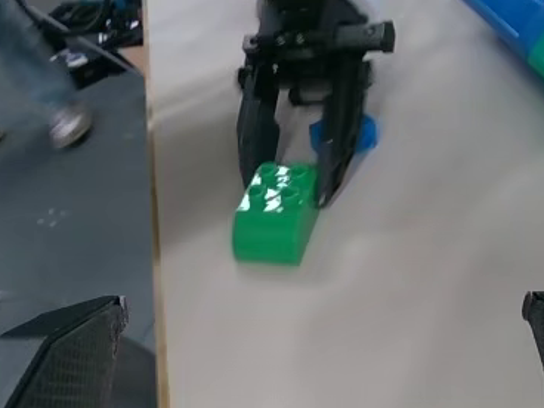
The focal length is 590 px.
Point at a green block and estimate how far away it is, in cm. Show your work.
Pixel: (277, 213)
Edge pixels: (237, 210), (316, 215)
Span in pixels = √((316 − 237)² + (215 − 210)²) = 79 px
Real span ≈ 3.7 cm
Distance from the camera = focal length × real span ÷ span in pixels = 590 × 3.7 ÷ 79 = 27.6 cm
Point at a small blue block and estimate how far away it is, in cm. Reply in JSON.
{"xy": [370, 129], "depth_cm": 30.6}
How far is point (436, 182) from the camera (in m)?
0.289
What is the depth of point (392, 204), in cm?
28.4
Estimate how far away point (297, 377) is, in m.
0.225
